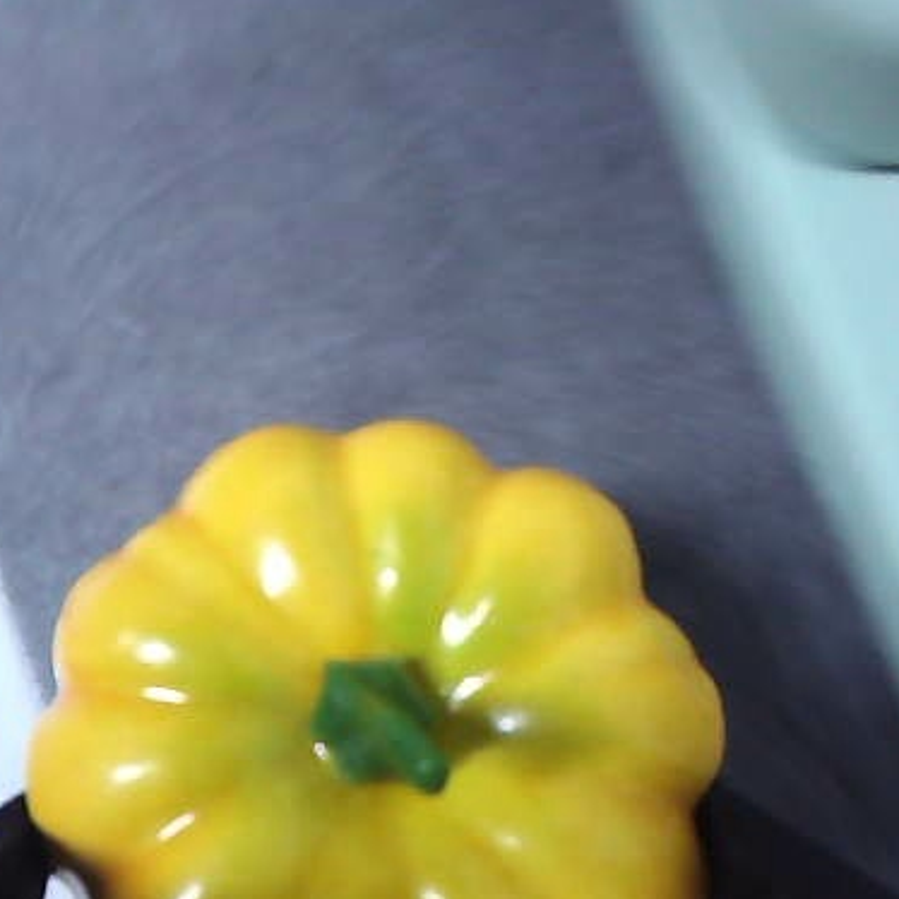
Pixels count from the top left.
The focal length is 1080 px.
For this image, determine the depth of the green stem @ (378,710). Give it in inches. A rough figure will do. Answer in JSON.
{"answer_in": 4}

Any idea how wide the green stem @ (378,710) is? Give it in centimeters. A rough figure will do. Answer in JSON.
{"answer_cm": 1}

